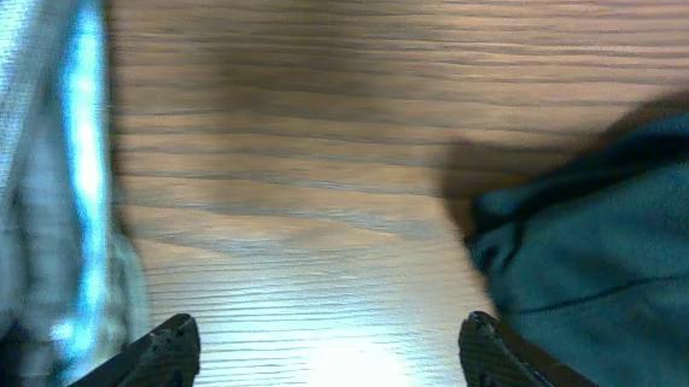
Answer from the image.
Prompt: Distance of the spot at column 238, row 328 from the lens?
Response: 18.9 centimeters

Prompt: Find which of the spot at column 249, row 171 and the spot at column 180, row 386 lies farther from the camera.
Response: the spot at column 249, row 171

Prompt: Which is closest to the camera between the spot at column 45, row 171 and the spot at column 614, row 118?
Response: the spot at column 45, row 171

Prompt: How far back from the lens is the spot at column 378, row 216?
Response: 19.6 centimeters

